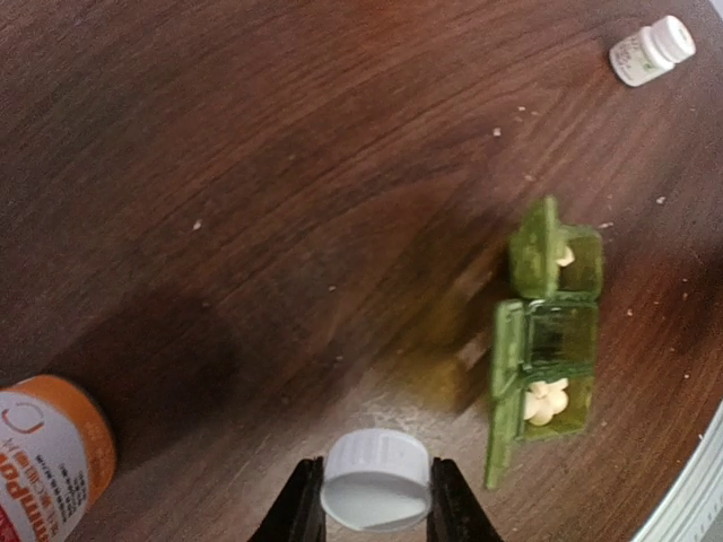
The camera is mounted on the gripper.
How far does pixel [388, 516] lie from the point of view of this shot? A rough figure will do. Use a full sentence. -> From the lens, pixel [388, 516] is about 3 inches away.
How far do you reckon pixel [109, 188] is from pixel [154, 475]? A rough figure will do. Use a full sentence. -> The Euclidean distance from pixel [109, 188] to pixel [154, 475] measures 4 inches.
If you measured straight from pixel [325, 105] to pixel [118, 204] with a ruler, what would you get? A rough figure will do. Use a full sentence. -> The Euclidean distance from pixel [325, 105] to pixel [118, 204] measures 3 inches.
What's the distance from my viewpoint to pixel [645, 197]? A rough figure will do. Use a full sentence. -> From the look of it, pixel [645, 197] is 7 inches from the camera.
